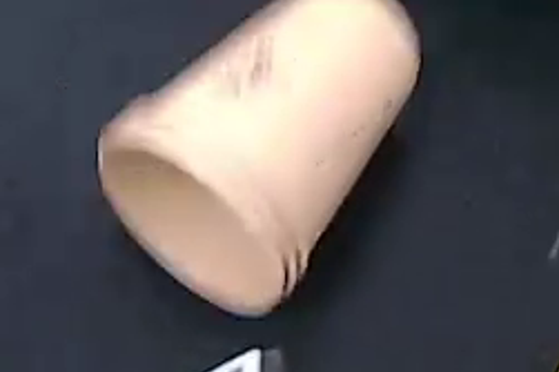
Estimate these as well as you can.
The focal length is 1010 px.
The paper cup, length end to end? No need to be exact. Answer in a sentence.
That's around 13 cm.
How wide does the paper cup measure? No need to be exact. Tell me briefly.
Maybe 7 cm.
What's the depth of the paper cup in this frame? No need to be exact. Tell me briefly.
31 cm.
